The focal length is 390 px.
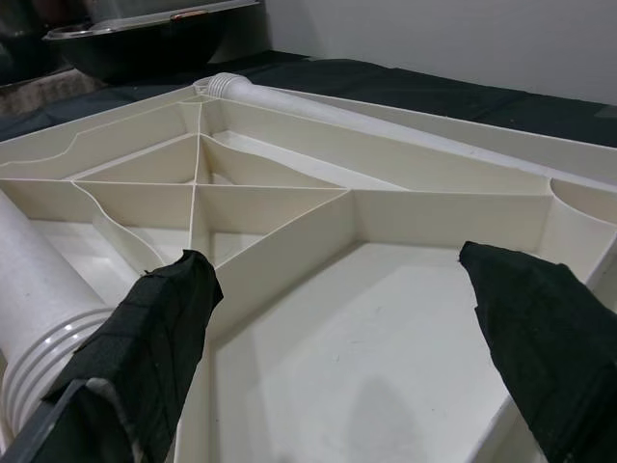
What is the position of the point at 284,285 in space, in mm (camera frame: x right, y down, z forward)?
(-14, 30, 205)

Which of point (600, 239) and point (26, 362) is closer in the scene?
point (26, 362)

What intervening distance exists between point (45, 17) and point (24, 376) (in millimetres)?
957

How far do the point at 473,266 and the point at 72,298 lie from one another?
14.8cm

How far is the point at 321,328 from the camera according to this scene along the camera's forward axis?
0.180 m

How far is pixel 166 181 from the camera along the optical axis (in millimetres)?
305

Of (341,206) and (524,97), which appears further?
(524,97)

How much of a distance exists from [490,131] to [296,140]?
15.5 cm

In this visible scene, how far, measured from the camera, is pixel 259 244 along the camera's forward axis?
0.197 metres

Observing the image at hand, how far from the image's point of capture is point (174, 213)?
0.253 meters

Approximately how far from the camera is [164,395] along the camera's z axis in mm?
72

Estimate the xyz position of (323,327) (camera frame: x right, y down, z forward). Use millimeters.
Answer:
(5, 45, 180)

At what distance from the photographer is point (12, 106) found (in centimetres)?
79.0

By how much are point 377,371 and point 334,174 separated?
17.4 cm

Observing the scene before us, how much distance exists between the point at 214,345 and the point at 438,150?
18.0cm

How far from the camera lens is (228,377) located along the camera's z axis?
163 millimetres

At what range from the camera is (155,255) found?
0.661 feet

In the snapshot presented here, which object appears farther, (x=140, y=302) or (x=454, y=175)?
(x=454, y=175)

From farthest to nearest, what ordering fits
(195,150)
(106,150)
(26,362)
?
1. (106,150)
2. (195,150)
3. (26,362)

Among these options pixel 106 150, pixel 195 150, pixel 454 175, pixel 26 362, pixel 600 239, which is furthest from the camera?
pixel 106 150

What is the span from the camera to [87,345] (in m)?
0.062

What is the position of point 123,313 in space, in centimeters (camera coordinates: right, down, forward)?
(-3.3, 1.5, 6.9)

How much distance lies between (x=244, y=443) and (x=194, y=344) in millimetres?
73
